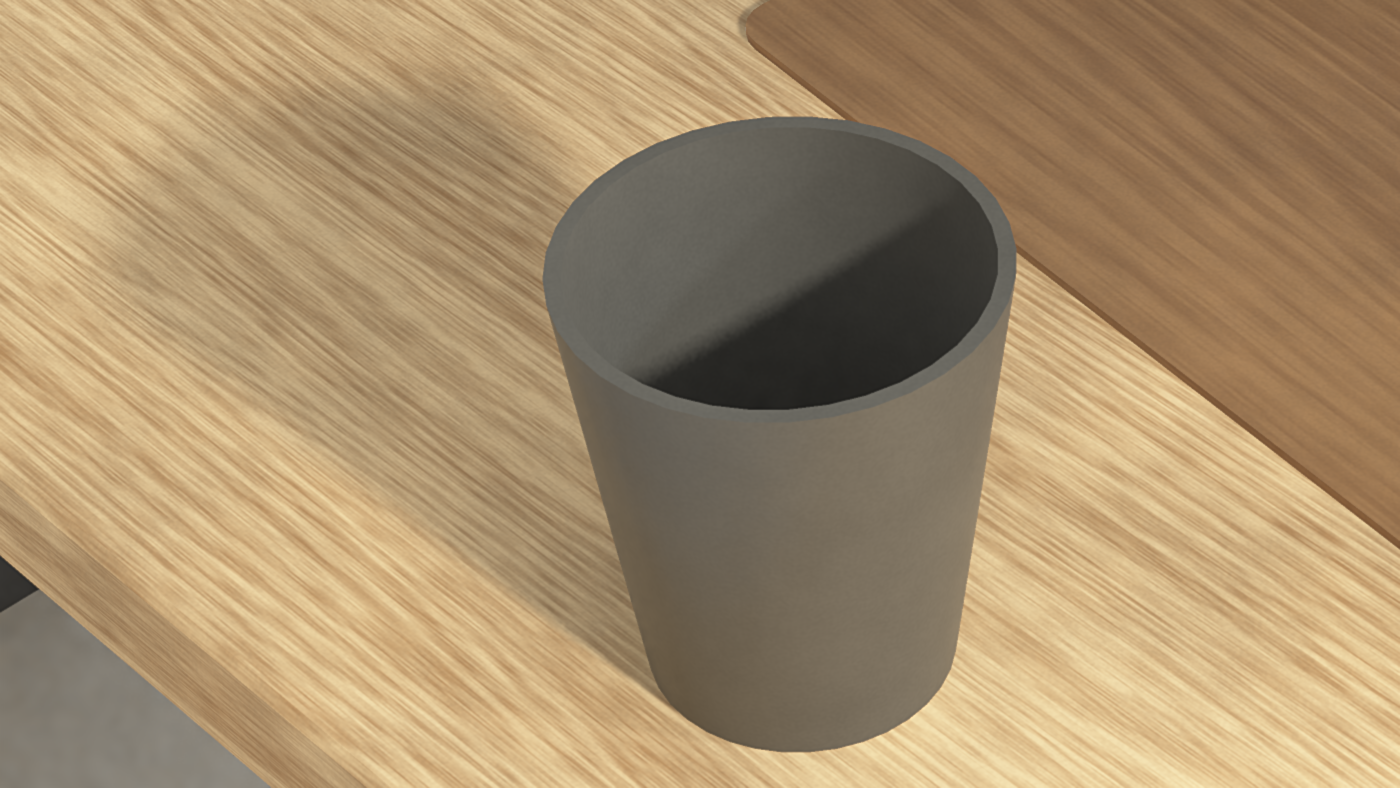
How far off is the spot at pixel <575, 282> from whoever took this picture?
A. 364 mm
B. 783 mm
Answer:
B
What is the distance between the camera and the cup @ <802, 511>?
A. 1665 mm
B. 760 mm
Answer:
B
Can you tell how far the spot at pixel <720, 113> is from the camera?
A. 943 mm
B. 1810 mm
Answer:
A
